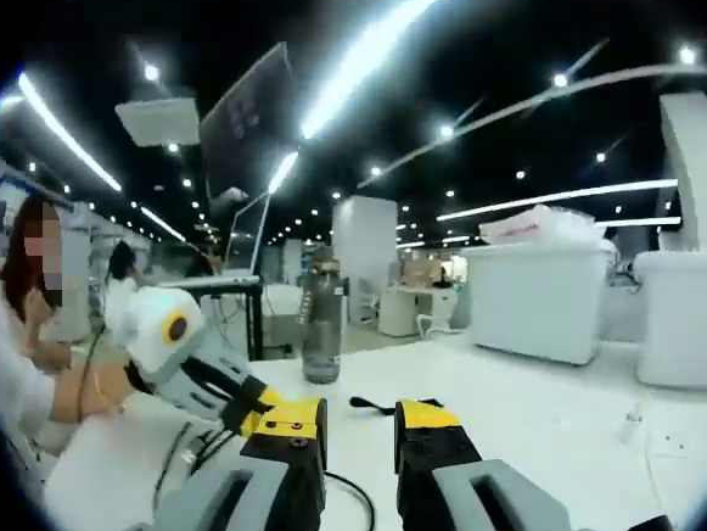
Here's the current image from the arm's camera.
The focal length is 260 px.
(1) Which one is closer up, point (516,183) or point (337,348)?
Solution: point (337,348)
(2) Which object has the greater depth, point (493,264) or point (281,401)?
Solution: point (493,264)
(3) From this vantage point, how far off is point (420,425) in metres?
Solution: 0.076 metres
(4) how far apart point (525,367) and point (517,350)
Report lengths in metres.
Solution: 0.088 metres
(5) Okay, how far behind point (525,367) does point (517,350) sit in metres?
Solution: 0.080 metres
